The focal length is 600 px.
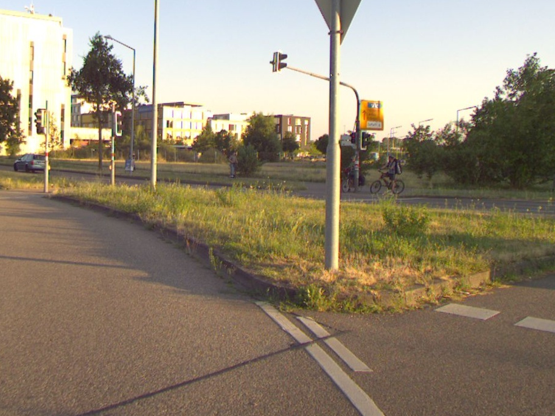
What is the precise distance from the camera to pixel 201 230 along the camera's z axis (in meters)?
10.5

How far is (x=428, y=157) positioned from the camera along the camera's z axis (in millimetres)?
39388

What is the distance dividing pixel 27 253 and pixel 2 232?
8.90 ft

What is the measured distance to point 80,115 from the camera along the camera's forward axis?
165ft

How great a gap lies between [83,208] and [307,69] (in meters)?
15.8

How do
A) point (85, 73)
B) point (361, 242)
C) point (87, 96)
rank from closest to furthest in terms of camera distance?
point (361, 242)
point (85, 73)
point (87, 96)

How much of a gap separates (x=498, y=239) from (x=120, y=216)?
309 inches

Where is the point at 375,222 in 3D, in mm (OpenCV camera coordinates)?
(1868, 249, 12712)

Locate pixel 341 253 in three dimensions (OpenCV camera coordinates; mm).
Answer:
(821, 588, 8583)

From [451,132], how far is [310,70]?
41.8ft

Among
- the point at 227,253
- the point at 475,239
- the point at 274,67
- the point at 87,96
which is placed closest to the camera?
the point at 227,253

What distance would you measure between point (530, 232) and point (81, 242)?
308 inches

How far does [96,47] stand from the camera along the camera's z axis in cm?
4783

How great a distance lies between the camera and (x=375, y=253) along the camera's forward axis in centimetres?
853

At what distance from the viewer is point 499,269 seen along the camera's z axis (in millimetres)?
8486

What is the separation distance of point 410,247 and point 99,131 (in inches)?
1721

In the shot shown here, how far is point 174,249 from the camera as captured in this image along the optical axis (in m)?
9.53

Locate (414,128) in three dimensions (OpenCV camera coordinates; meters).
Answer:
(14.99, -8.79, 72.39)

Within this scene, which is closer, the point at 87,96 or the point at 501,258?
the point at 501,258

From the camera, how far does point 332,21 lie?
742 centimetres

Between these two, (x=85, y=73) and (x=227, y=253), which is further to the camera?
(x=85, y=73)

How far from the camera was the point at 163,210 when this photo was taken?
1318 cm

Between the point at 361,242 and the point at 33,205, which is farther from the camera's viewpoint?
the point at 33,205
